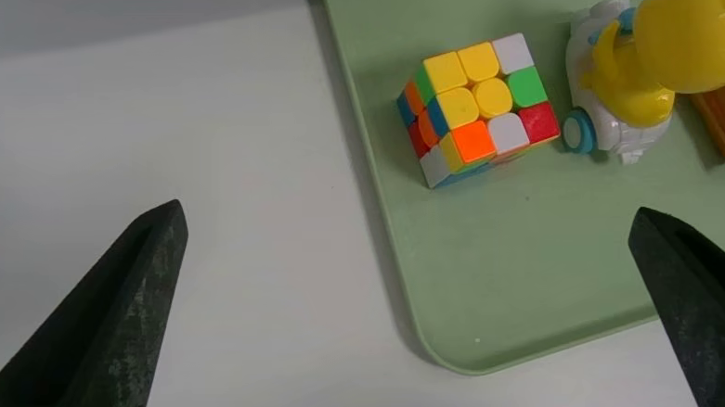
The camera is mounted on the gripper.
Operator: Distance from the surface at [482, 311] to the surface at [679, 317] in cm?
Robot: 23.2 cm
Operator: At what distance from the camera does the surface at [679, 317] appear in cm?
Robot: 10.3 cm
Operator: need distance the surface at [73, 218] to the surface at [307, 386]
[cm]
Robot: 14.8 cm
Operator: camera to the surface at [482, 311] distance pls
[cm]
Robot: 33.2 cm
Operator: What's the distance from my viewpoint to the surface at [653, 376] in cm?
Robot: 34.4 cm
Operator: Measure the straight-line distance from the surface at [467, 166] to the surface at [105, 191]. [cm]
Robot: 18.5 cm
